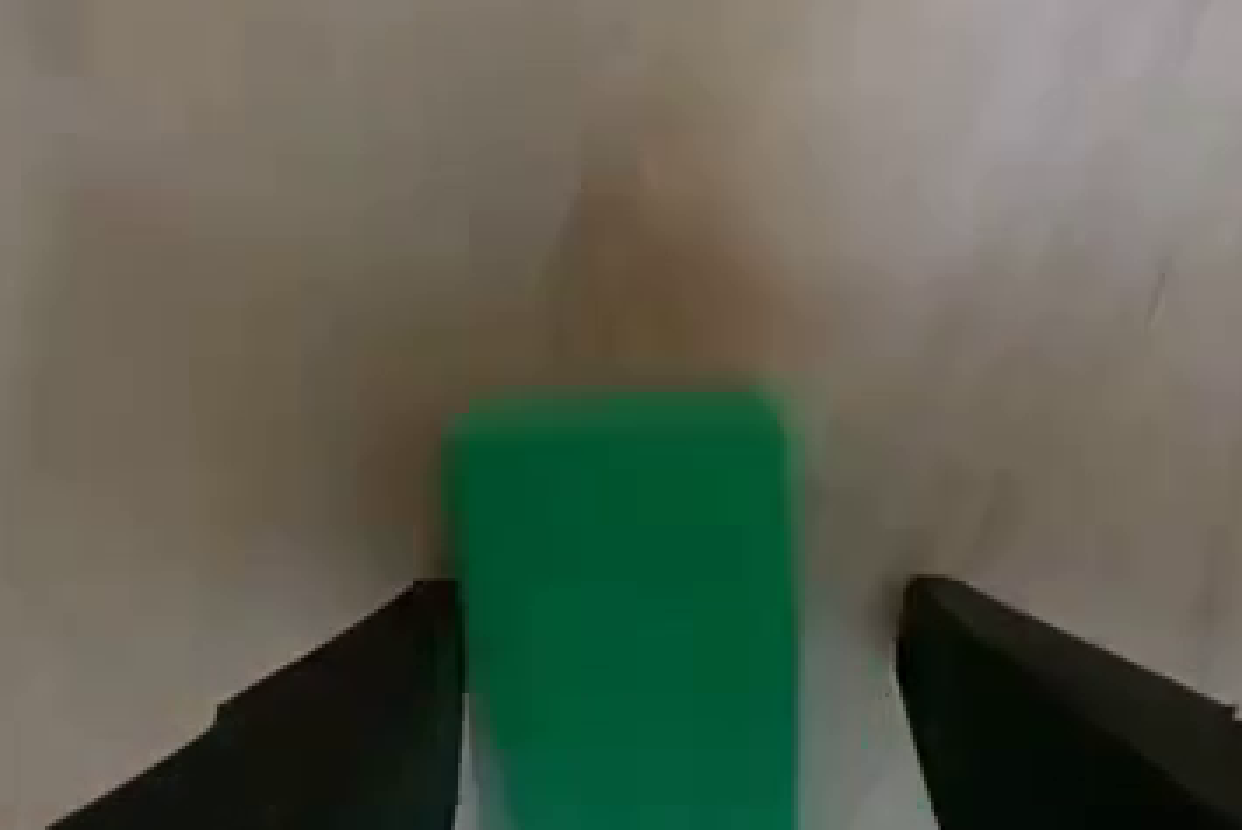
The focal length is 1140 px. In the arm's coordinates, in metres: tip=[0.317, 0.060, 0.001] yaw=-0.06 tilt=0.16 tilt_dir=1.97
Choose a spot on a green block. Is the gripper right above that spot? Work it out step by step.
Green block: pixel (624, 688)
Spot straight below the gripper: (691, 625)
Gap right in the image ≈ -0.006 m
Gap up in the image ≈ -0.004 m
Image right, in the arm's axes = (cos(yaw), sin(yaw)) = (cos(-0.06), sin(-0.06)) = (0.998, -0.060)
Image up, in the arm's axes = (-sin(yaw), cos(yaw)) = (0.060, 0.998)
Move = gap right × image right + gap up × image up = -0.006 × (0.998, -0.060) + (-0.004) × (0.060, 0.998) = (-0.006, -0.004) m
Goal = tip + move = (0.317, 0.060) + (-0.006, -0.004) = (0.311, 0.056) m
Distance to move = √((-0.006)² + (-0.004)²) = 0.007 m
Lined up (within 0.02 m)? 0.007 < 0.02, so yes
